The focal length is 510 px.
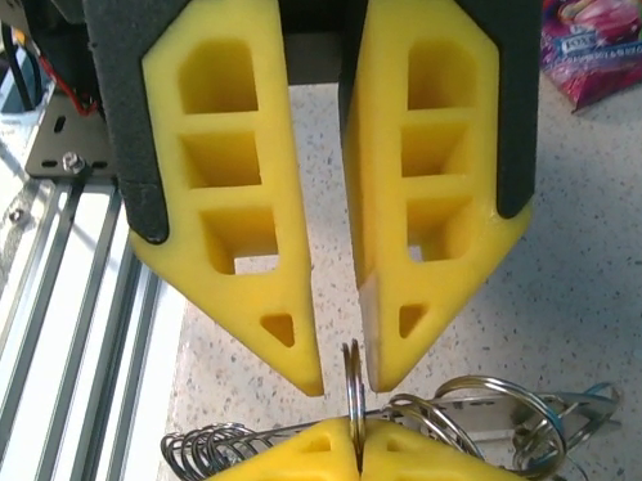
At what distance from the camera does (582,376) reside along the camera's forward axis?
0.287m

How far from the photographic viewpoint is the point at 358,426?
8.3 centimetres

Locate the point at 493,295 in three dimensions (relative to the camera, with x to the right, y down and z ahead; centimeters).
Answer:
(11.0, 3.5, 31.4)

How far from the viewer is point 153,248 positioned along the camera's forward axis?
78mm

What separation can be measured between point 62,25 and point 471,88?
12.49 inches

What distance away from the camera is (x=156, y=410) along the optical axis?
0.950ft

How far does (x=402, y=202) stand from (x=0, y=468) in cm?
30.0

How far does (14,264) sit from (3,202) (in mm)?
52

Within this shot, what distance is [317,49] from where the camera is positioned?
0.118m

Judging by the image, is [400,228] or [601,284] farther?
[601,284]

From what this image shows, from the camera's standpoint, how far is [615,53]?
0.376 m

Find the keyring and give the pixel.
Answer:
(353,382)

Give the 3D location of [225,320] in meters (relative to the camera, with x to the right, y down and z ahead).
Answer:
(-0.015, 0.013, 0.080)

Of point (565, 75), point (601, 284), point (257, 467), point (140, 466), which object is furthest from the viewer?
point (565, 75)

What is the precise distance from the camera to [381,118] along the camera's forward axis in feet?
0.253

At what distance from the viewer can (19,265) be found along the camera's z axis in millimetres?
334

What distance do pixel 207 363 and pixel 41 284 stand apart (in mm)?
121

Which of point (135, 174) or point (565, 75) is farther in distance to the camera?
point (565, 75)
